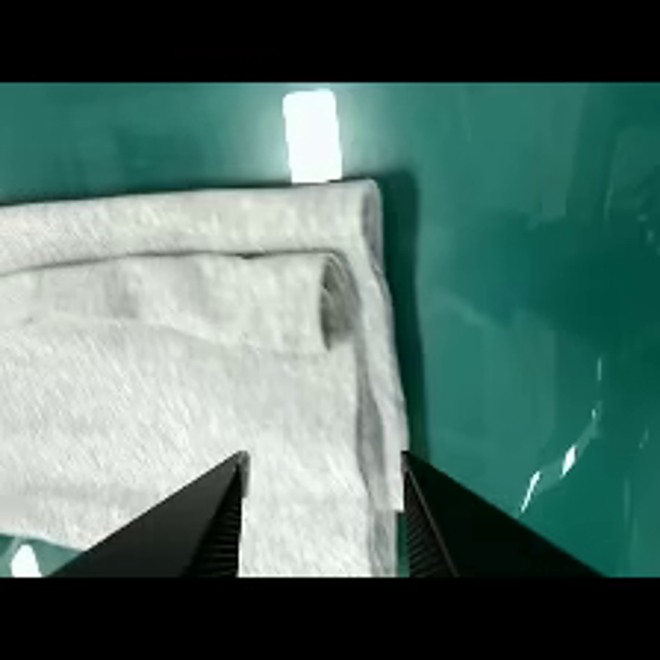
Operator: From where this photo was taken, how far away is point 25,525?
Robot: 0.341 metres
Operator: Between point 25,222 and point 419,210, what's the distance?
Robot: 0.157 metres
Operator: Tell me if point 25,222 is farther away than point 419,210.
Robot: yes
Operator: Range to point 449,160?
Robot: 0.204 metres
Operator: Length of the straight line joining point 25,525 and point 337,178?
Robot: 0.239 metres
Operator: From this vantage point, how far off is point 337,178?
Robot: 0.219 metres
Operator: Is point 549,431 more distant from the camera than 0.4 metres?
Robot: no
